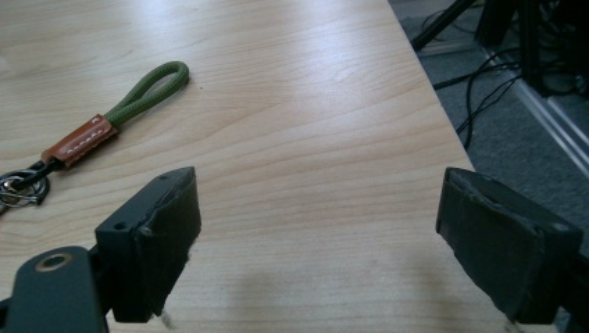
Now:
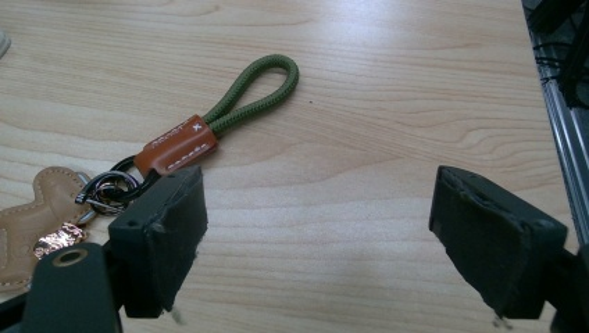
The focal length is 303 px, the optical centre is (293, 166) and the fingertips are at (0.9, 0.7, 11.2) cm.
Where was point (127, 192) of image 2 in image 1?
[32, 180]
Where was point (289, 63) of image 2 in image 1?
[179, 65]
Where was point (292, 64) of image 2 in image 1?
[181, 65]
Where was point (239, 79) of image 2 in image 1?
[137, 85]
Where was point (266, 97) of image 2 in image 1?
[157, 91]
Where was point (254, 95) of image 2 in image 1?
[148, 92]
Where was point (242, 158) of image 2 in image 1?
[140, 139]
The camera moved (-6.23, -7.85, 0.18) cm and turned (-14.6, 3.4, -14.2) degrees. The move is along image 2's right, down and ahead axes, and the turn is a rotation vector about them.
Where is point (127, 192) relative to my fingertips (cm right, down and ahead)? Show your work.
In image 1: (32, 180)
Lens distortion: small
Without the rotation = (32, 180) rotated by (14.6, -3.4, 14.2) degrees = (0, 26)
Parallax in y = 26 - 192 = -166 px
Pixels from centre = 26 - 166 = -140 px
Depth = (focal length · move down - pixels from centre · move ahead) / parallax = (303 · (-7.85) - (-140) · 0.18) / (-166) = (-2378.55 - (-25.2)) / (-166) = -2353.35 / (-166) = 14.2 cm
Right of the camera = (x - centre x) · depth / focal length = (127 - 293) · 14.2 / 303 = -7.8 cm
Down from the camera = (y - centre y) · depth / focal length = (192 - 166) · 14.2 / 303 = 1.2 cm
Offset = (right, down, depth) - fingertips = (-7.8, 1.2, 14.2) - (0.9, 0.7, 11.2) = (-8.7, 0.5, 3.0) cm
Between the fingers? no
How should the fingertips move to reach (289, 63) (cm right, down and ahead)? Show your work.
In image 1: (179, 65)
Lens distortion: small
Without the rotation = (179, 65) rotated by (14.6, -3.4, 14.2) degrees = (184, -68)
Parallax in y = -68 - 63 = -131 px
Pixels from centre = -68 - 166 = -234 px
Depth = (focal length · move down - pixels from centre · move ahead) / parallax = (303 · (-7.85) - (-234) · 0.18) / (-131) = (-2378.55 - (-42.12)) / (-131) = -2336.43 / (-131) = 17.8 cm
Right of the camera = (x - centre x) · depth / focal length = (289 - 293) · 17.8 / 303 = -0.2 cm
Down from the camera = (y - centre y) · depth / focal length = (63 - 166) · 17.8 / 303 = -6.1 cm
Offset = (right, down, depth) - fingertips = (-0.2, -6.1, 17.8) - (0.9, 0.7, 11.2) = (-1.1, -6.8, 6.6) cm
Between the fingers? no
